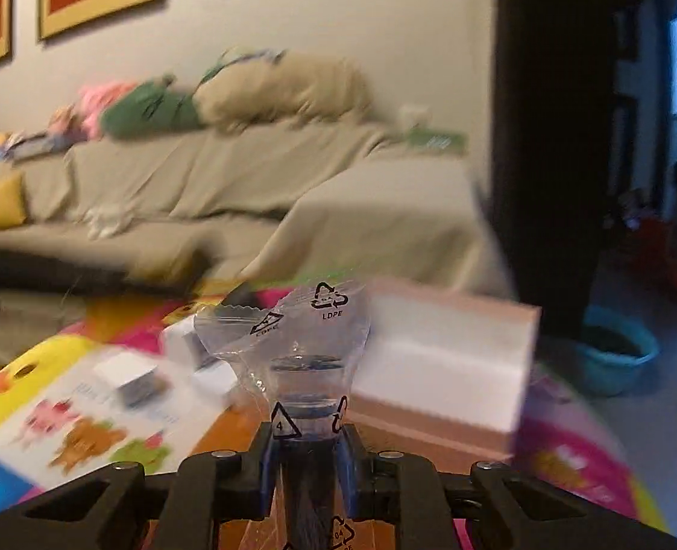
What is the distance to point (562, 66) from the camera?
80.4cm

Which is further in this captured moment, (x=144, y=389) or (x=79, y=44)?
(x=79, y=44)

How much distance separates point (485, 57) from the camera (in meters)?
0.78

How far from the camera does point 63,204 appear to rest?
4.658 ft

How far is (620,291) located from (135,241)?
2.26 metres

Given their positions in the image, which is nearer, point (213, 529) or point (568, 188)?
point (213, 529)

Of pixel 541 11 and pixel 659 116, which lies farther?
pixel 659 116

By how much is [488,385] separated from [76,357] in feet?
1.41

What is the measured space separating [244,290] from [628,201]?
3.44 meters

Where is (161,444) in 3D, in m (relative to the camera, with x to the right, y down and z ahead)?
(-0.140, 0.133, 0.320)

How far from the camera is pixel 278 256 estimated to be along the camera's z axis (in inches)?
24.72

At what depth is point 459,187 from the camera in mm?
685

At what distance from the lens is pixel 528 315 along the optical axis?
0.40m

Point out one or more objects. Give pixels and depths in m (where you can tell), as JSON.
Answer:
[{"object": "bright cartoon play mat", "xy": [15, 433], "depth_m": 0.307}, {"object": "pink box", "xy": [450, 355], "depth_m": 0.450}, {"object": "covered beige sofa", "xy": [177, 186], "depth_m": 1.303}, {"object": "clear plastic bag", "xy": [298, 336]}]

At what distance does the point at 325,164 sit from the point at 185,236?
41.3cm

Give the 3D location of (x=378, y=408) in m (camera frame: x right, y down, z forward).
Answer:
(0.026, 0.083, 0.273)

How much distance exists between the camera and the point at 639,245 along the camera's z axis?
238.6cm

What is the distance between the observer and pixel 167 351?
1.304ft
